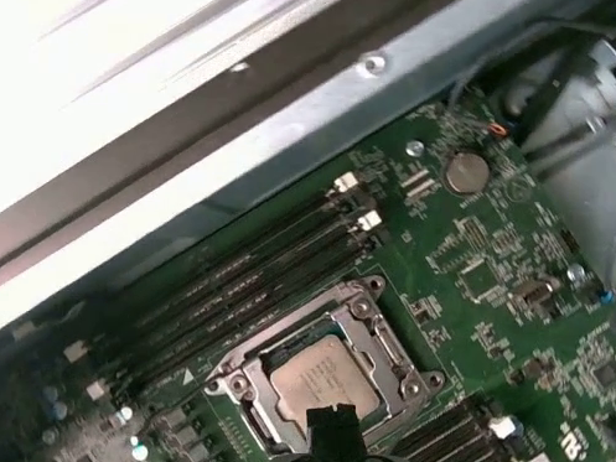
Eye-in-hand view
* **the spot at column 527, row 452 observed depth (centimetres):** 24.2
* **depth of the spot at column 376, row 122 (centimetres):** 23.1
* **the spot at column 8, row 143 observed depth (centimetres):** 26.2
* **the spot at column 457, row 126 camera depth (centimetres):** 24.4
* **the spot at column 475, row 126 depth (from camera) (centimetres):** 24.4
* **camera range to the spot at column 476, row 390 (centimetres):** 24.2
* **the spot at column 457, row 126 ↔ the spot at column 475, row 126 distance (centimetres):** 0.8
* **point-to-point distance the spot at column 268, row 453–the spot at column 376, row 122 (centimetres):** 16.7
